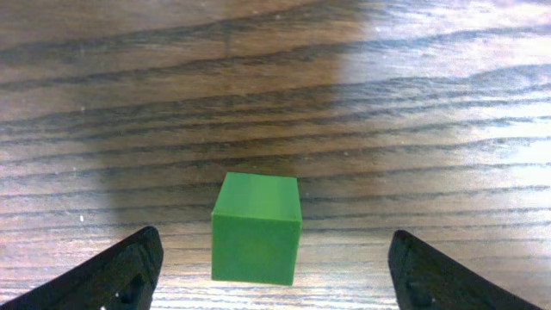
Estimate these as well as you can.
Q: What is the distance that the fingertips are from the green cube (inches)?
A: Around 1.1 in to the green cube.
